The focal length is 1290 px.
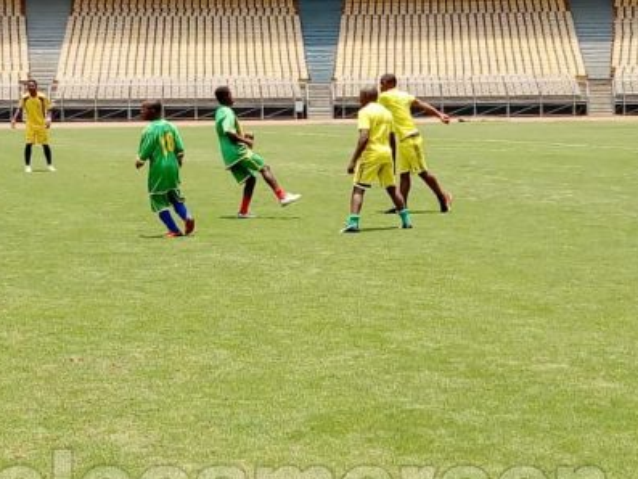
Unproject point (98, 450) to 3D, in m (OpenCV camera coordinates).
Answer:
(-0.99, 0.96, 5.88)

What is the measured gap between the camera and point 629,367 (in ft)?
24.0

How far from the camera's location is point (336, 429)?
6124 millimetres

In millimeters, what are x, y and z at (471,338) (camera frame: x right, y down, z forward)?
(973, 630, 8214)

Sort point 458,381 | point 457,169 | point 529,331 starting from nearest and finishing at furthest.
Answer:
point 458,381
point 529,331
point 457,169

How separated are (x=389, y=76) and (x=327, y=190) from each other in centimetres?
373

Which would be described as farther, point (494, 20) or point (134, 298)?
point (494, 20)

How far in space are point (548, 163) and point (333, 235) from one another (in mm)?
10493

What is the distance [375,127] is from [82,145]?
61.3 feet

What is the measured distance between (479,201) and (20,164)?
37.6ft

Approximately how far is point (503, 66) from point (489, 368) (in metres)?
45.6

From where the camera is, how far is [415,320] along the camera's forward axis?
8862 mm

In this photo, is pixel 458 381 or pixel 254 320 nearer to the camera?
pixel 458 381

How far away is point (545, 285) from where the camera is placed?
10173 millimetres

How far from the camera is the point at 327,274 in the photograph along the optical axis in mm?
11016

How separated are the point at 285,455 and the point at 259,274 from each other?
5.41 m

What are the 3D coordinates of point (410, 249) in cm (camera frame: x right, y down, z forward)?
(89, 10, 1259)

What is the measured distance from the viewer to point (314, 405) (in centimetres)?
658

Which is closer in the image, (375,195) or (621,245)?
(621,245)

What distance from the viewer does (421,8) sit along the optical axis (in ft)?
183

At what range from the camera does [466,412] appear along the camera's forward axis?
643cm

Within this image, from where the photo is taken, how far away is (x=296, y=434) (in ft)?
19.9

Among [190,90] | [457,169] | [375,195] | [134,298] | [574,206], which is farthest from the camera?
[190,90]
